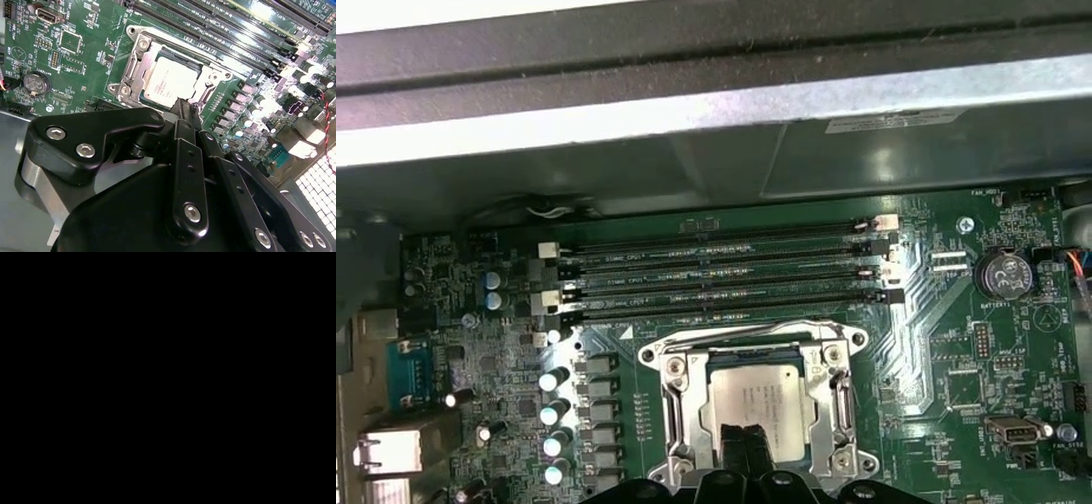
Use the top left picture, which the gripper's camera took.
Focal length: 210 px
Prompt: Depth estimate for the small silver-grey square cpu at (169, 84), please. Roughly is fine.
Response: The camera is 19 centimetres from the small silver-grey square cpu at (169, 84).

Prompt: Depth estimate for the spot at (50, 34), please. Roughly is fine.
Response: The camera is 17 centimetres from the spot at (50, 34).

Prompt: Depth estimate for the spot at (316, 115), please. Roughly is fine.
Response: The camera is 21 centimetres from the spot at (316, 115).

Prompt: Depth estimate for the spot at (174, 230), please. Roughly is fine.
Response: The camera is 6 centimetres from the spot at (174, 230).

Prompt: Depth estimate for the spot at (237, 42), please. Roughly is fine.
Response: The camera is 18 centimetres from the spot at (237, 42).

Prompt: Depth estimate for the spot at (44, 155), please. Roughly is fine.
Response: The camera is 7 centimetres from the spot at (44, 155).

